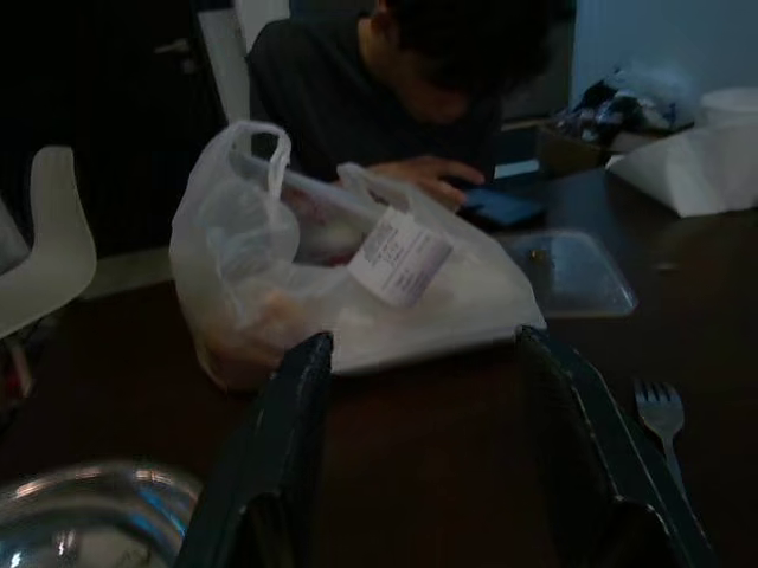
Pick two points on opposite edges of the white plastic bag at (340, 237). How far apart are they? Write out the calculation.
True size ≈ 21.6 cm
Endpoints: (175, 276), (449, 212)
Size in pixels = √((449 - 175)² + (276 - 212)²) = 281 px
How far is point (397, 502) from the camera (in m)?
0.266
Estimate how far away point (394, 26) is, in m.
0.541
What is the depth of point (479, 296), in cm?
34.8
